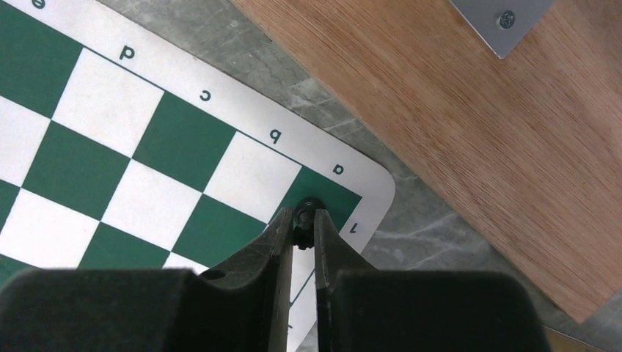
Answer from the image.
Q1. Need to know the nearer one: pixel <271, 217> or pixel <174, 70>.
A1. Pixel <174, 70>.

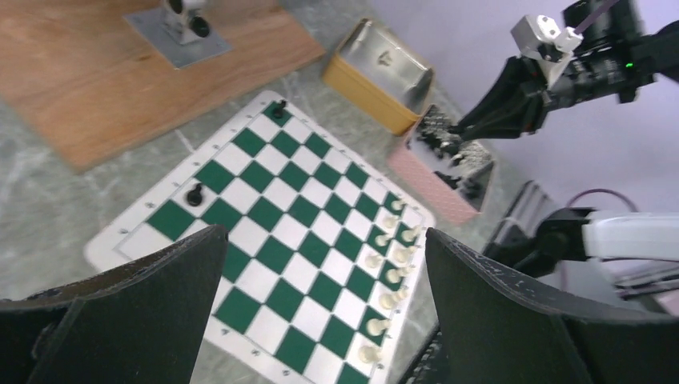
Q2. Need to know the nearer one: pixel <627, 355> or pixel <572, 38>.
A2. Pixel <627, 355>.

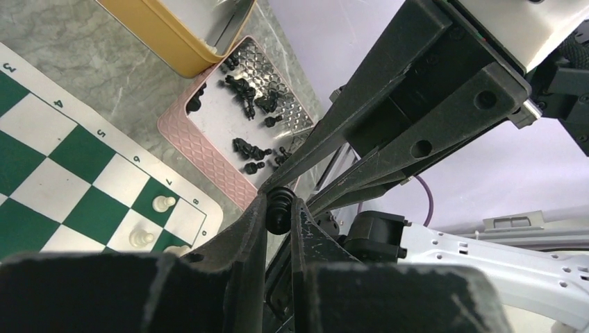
Q3. Need to know the nearer one: pixel <247, 264> or pixel <292, 316>.
A3. Pixel <247, 264>.

